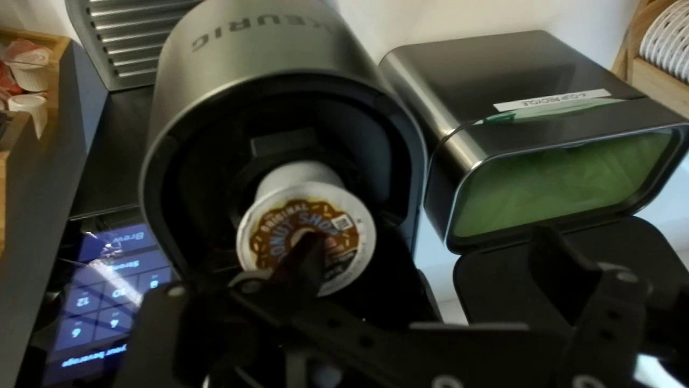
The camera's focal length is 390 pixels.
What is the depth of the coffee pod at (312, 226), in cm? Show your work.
True size ≈ 5.1 cm
Endpoints: (252, 205), (374, 248)
Size in pixels = √((374 − 252)² + (248 − 205)²) = 129 px
Depth = focal length × true size ÷ size in pixels = 390 × 5.1 ÷ 129 = 15.4 cm
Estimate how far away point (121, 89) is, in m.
0.363
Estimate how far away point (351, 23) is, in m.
0.425
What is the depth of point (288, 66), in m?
0.132
